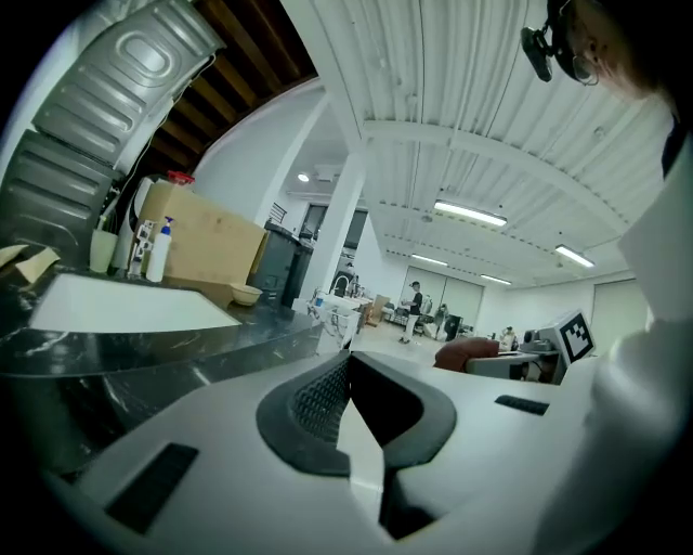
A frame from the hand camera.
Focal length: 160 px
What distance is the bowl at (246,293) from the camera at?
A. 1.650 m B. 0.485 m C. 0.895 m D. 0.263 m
B.

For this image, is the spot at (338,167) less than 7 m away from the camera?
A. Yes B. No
A.

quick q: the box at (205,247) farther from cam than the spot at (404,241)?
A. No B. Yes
A.

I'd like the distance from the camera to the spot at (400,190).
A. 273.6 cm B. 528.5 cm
A.

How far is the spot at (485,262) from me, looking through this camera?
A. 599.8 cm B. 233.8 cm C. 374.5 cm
C.

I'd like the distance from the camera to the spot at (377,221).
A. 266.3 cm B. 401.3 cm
B.

